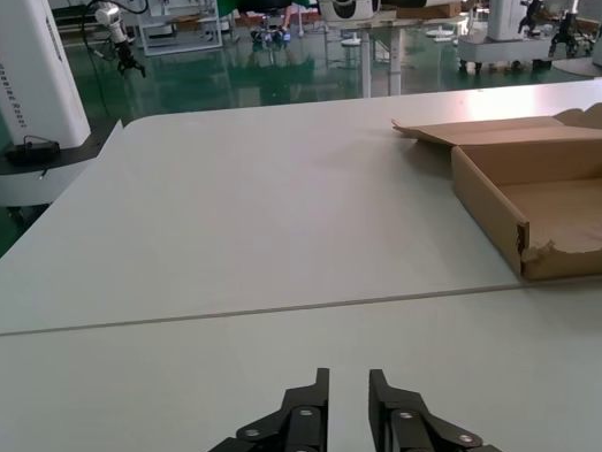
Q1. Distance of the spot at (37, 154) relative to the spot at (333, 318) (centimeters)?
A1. 205.6

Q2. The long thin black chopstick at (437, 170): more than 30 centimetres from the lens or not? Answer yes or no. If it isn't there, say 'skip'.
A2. skip

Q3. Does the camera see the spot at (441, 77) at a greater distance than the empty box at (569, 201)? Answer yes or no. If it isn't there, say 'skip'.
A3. yes

